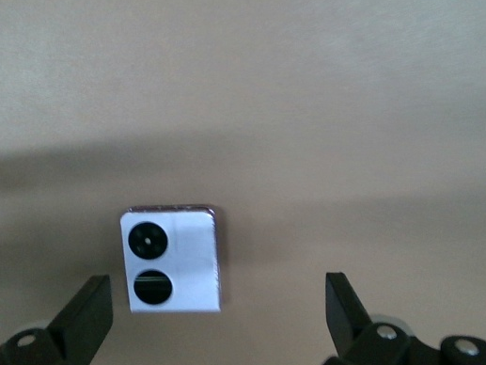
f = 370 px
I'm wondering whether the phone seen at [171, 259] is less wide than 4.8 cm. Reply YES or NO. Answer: NO
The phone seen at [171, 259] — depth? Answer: approx. 11 in
